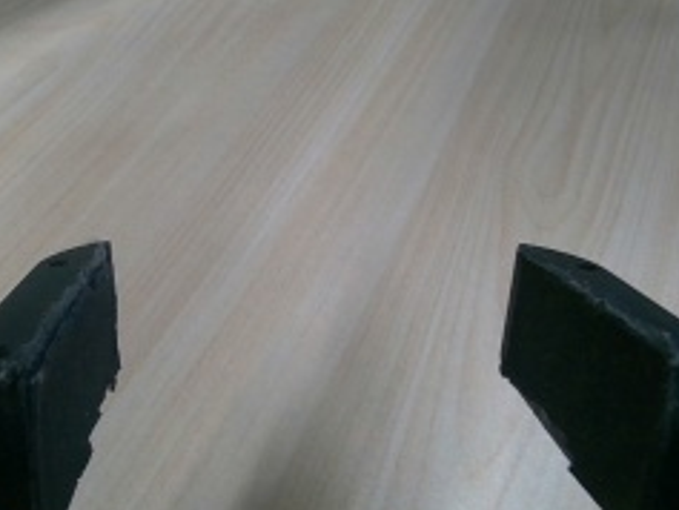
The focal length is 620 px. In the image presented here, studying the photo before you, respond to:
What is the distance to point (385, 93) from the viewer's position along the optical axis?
0.217 metres

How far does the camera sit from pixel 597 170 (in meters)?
0.216

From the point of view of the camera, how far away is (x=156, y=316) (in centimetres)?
15.4

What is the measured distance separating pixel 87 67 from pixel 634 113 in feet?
0.630

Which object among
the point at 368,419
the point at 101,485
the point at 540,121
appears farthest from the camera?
the point at 540,121

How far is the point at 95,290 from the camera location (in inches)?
3.45

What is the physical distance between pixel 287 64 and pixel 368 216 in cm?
6.8

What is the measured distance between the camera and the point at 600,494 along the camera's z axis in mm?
85

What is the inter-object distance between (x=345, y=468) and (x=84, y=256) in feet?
0.269

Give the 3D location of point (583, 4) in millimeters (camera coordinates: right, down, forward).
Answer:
(100, -104, 271)

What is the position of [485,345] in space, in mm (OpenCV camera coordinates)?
(37, 24, 169)

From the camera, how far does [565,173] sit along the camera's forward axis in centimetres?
21.1

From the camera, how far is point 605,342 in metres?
0.084

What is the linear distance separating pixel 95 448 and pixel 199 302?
0.044 m

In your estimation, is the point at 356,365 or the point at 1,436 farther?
the point at 356,365

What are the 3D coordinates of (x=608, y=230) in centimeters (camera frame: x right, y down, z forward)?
(8.1, -0.7, 20.1)

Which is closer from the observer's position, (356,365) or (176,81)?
(356,365)

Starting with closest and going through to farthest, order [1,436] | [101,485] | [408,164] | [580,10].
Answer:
[1,436]
[101,485]
[408,164]
[580,10]

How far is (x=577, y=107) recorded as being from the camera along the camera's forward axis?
23.2cm

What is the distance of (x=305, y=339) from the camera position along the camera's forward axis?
159 mm

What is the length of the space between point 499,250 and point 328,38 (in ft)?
0.330

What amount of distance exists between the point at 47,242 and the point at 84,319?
88 millimetres
